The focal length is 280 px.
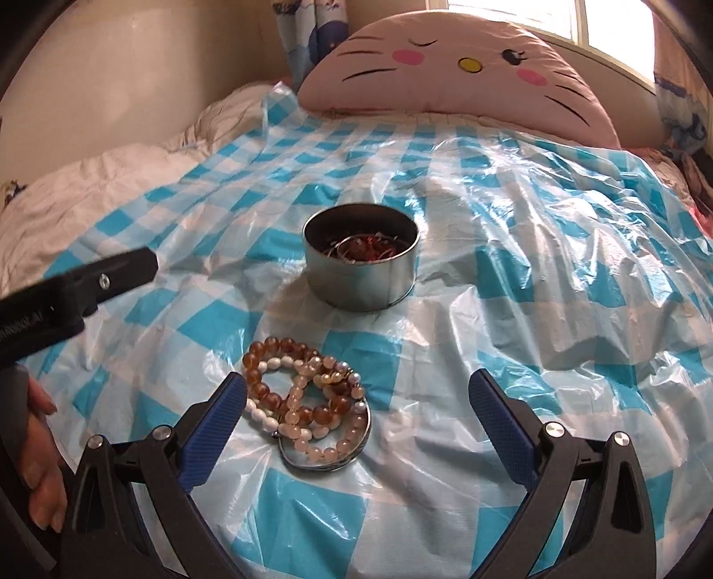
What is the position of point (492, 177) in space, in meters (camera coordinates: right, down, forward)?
(0.207, -0.188, 0.359)

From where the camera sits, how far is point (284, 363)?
18.1 cm

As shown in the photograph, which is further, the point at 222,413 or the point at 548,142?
the point at 548,142

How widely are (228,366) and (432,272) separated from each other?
18.7cm

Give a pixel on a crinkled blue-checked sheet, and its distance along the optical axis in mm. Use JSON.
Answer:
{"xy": [513, 276], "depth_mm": 212}

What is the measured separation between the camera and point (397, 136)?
1.965 feet

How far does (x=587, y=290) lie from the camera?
0.18 metres

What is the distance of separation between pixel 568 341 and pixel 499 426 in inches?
5.79

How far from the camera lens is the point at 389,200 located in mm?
331

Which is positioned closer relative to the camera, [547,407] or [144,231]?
[547,407]

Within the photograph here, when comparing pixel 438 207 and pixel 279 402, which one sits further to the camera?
pixel 438 207

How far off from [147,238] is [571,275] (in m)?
0.50

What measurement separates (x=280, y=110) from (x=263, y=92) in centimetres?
18.4

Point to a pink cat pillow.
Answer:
[446,67]

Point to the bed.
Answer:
[66, 214]

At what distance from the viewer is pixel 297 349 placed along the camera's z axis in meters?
0.18

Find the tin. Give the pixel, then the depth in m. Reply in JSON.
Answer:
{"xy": [361, 276], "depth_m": 0.197}

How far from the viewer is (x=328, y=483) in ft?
0.39

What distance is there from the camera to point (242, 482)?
10.8 cm

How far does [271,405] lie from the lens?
0.15m

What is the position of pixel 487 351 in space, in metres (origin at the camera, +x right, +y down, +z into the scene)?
(0.091, 0.037, 0.176)
